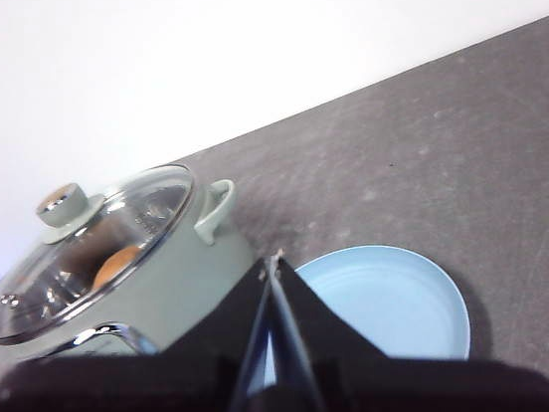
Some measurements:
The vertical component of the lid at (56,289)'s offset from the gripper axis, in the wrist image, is 21.3 centimeters down.
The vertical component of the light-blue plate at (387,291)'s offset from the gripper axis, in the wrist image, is 15.1 centimeters down.
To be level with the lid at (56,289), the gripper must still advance 30.0 centimeters.
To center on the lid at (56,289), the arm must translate left.
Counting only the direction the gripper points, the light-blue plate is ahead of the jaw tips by 20.6 centimeters.
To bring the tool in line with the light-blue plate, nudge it right.
